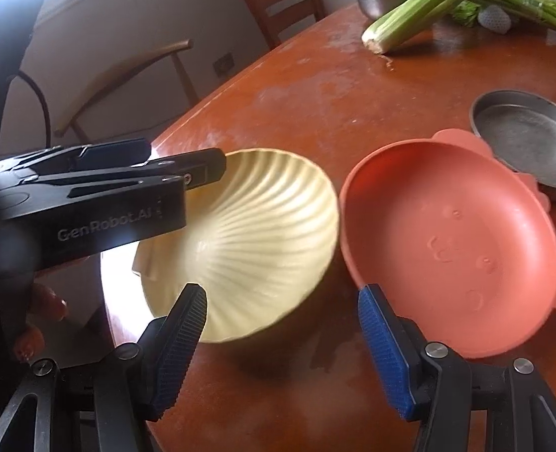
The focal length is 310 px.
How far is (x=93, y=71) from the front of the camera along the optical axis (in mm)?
741

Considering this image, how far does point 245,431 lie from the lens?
14.3 cm

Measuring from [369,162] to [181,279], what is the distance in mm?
153

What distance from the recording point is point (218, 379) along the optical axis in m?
0.166

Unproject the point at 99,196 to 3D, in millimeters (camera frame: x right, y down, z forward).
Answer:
(-53, -8, 82)

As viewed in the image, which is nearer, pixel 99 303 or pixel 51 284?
pixel 51 284

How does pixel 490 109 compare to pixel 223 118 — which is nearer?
pixel 490 109

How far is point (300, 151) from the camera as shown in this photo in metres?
0.270

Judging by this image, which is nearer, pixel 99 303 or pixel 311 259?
pixel 311 259

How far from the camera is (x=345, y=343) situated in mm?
162

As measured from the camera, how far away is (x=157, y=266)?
0.690ft

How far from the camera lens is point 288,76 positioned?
1.227 ft

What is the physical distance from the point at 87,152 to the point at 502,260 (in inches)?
10.30

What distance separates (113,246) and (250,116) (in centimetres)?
27.3

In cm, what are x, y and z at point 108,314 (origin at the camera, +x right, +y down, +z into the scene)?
(-13.4, 7.1, 21.2)

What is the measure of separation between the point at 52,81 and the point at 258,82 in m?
0.719

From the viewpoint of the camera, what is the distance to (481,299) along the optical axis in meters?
0.147

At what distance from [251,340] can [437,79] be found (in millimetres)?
336

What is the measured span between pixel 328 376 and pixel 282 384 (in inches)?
1.01

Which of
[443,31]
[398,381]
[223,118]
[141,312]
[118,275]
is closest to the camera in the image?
[398,381]

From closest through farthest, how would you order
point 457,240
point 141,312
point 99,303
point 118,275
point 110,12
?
point 457,240 → point 141,312 → point 118,275 → point 110,12 → point 99,303

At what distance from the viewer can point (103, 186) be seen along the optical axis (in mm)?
87

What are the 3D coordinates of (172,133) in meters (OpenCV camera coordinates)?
(-0.129, -0.111, 0.352)
